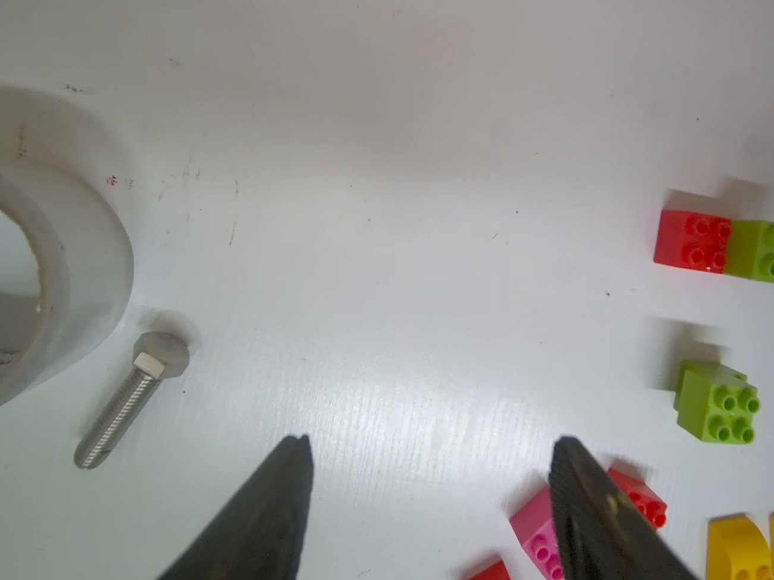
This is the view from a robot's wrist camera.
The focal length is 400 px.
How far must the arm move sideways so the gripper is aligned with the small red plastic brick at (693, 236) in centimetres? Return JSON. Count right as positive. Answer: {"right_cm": 15.6}
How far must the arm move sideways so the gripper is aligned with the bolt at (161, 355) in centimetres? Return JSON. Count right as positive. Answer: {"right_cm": -12.4}
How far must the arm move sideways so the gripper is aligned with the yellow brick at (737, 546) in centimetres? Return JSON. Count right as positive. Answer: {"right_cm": 20.2}
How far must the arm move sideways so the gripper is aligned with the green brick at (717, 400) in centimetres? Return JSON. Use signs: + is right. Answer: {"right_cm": 16.6}
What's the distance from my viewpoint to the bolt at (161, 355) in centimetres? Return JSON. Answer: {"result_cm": 18.3}
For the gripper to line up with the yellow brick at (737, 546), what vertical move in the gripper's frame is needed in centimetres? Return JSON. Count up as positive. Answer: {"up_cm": -20.5}
